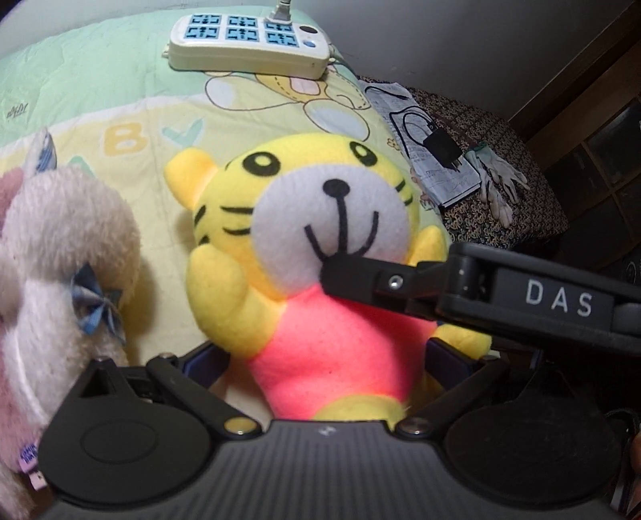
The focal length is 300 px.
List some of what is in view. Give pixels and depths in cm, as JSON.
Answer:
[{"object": "bed", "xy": [100, 104], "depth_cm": 16.7}, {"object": "yellow tiger plush", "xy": [321, 256], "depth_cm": 12.1}]

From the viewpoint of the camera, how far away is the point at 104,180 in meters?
0.151

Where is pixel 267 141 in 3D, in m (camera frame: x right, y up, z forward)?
(-0.049, 0.097, 0.213)

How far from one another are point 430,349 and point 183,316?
12.6cm

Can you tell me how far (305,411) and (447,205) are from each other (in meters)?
0.418

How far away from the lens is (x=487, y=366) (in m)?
0.087

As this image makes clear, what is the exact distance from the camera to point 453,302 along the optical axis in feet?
0.209

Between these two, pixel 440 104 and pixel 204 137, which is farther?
pixel 440 104

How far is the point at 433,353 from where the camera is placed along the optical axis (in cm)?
12.2

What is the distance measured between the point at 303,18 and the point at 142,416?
495 millimetres

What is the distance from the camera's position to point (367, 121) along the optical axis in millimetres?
271

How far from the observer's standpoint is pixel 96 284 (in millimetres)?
89

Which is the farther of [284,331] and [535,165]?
[535,165]

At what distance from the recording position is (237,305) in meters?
0.104

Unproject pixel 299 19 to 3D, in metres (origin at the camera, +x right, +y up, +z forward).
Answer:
(-0.046, 0.362, 0.323)

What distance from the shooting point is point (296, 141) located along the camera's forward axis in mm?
135

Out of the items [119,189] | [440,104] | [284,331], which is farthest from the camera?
[440,104]

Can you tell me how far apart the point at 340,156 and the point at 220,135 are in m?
0.120
